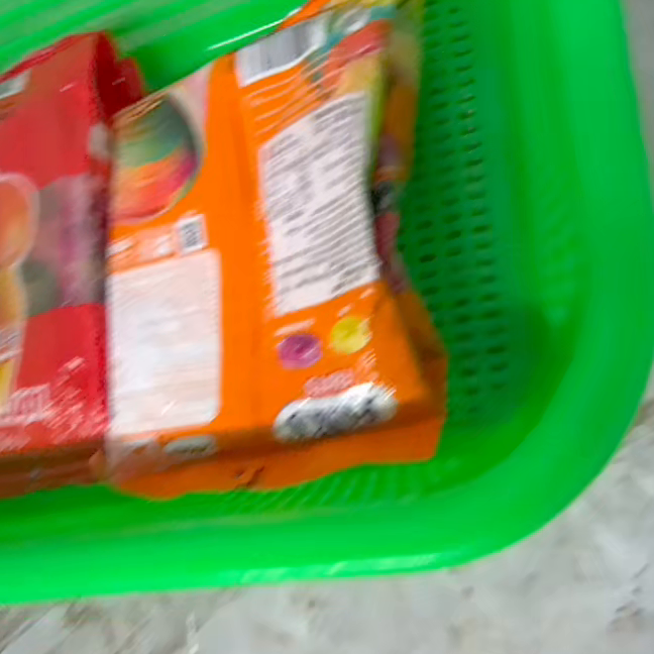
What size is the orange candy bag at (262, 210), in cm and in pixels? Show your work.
Actual size ≈ 14.9 cm
Edges: (251, 43), (282, 486)
Apparent size = √((282 - 251)² + (486 - 43)²) = 444 px
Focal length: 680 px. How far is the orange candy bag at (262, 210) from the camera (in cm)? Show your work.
Depth = focal length × actual size / apparent size = 680 × 14.9 / 444 = 22.8 cm
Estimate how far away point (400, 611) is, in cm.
26.7
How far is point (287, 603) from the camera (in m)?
0.284
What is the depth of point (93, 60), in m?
0.282
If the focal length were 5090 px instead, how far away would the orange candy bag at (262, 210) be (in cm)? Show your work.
Depth = focal length × actual size / apparent size = 5090 × 14.9 / 444 = 170.8 cm
